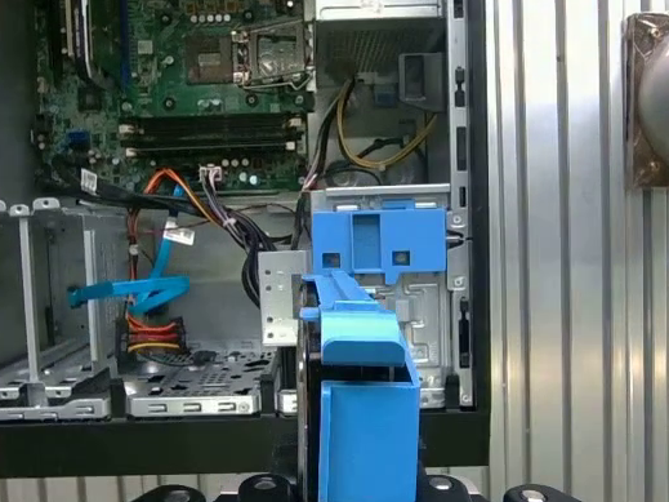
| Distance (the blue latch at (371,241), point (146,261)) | 206mm |
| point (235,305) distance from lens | 485mm |
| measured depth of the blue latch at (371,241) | 317mm |
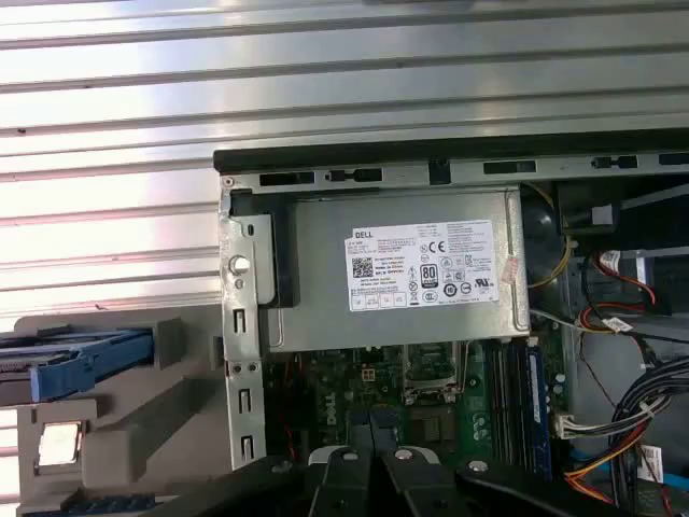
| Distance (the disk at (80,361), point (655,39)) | 538mm |
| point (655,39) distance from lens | 397mm |
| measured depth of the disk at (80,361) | 234mm |
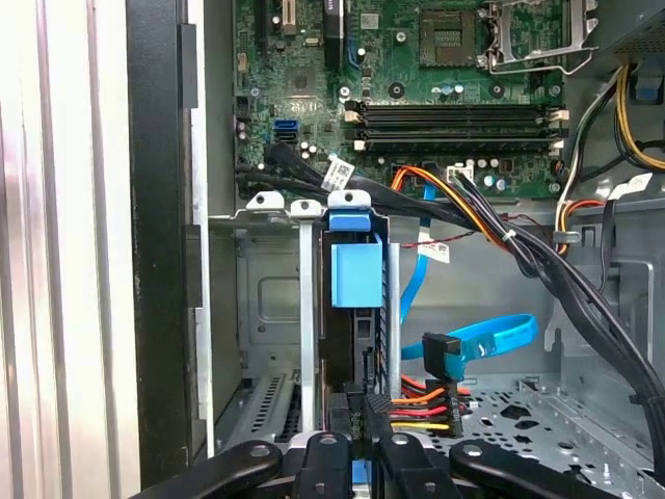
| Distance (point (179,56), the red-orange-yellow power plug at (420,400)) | 168mm |
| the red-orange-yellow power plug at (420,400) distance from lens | 177mm |
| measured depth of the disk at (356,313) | 175mm |
